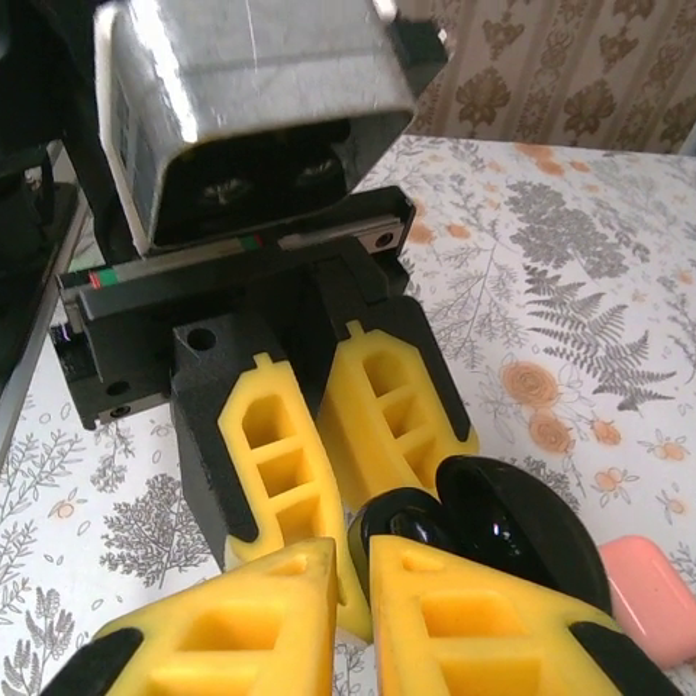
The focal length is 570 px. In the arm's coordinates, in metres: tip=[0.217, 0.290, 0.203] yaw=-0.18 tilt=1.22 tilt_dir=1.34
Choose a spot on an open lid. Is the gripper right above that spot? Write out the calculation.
Open lid: pixel (518, 537)
Where the gripper would land: (340, 603)
Error right in the image ≈ 0.029 m
Error up in the image ≈ 0.006 m
Image right, in the arm's axes = (cos(yaw), sin(yaw)) = (cos(-0.18), sin(-0.18)) = (0.984, -0.179)
Image up, in the arm's axes = (-sin(yaw), cos(yaw)) = (0.179, 0.984)
Move = error right * image right + error up * image up = 0.029 * (0.984, -0.179) + 0.006 * (0.179, 0.984) = (0.030, 0.001) m
Goal = tip + move = (0.217, 0.290) + (0.030, 0.001) = (0.247, 0.291) m
Distance to move = sqrt(0.030^2 + 0.001^2) = 0.030 m
Lined up (within 0.02 m)? 0.030 >= 0.02, so no
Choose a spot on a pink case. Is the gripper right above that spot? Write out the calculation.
Pink case: pixel (656, 595)
Where the gripper would land: (340, 603)
Error right in the image ≈ 0.176 m
Error up in the image ≈ 0.065 m
Image right, in the arm's axes = (cos(yaw), sin(yaw)) = (cos(-0.18), sin(-0.18)) = (0.984, -0.179)
Image up, in the arm's axes = (-sin(yaw), cos(yaw)) = (0.179, 0.984)
Move = error right * image right + error up * image up = 0.176 * (0.984, -0.179) + 0.065 * (0.179, 0.984) = (0.185, 0.032) m
Goal = tip + move = (0.217, 0.290) + (0.185, 0.032) = (0.402, 0.322) m
Distance to move = sqrt(0.185^2 + 0.032^2) = 0.188 m
Lined up (within 0.02 m)? 0.188 >= 0.02, so no
